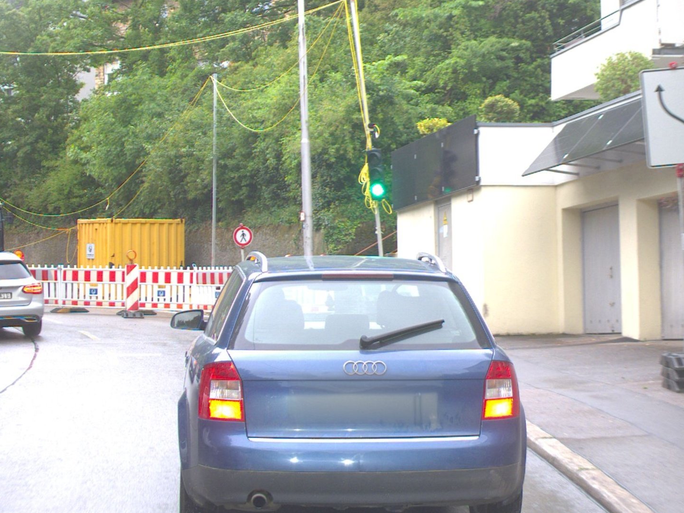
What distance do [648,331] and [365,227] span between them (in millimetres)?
13881

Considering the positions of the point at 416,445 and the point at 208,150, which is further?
the point at 208,150

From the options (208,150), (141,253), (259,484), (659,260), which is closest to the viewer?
(259,484)

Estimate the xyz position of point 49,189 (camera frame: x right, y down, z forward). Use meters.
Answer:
(-10.17, -2.33, 56.96)

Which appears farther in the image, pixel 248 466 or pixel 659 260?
pixel 659 260

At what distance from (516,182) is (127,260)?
772 inches

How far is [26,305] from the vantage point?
2686 cm

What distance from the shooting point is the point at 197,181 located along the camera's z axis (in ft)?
152

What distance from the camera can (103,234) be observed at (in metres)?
45.3

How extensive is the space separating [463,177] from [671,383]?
11.5 metres

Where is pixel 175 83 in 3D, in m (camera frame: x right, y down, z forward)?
(-4.97, -5.15, 48.93)

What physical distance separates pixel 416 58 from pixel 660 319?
14734 millimetres

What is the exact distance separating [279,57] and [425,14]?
302 inches

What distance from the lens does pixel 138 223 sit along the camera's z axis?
144 feet

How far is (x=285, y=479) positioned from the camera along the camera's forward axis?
705 centimetres

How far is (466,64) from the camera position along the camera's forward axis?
37702mm

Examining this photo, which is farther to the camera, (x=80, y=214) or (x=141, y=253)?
(x=80, y=214)

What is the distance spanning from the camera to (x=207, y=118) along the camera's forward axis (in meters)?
44.2

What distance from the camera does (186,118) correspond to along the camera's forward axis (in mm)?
44277

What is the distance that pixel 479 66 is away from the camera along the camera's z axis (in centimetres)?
3798

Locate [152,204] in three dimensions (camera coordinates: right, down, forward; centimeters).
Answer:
(-578, -158, 5001)

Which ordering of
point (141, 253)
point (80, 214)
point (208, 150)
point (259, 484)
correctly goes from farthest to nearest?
point (80, 214), point (208, 150), point (141, 253), point (259, 484)

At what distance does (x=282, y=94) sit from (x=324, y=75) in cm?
165
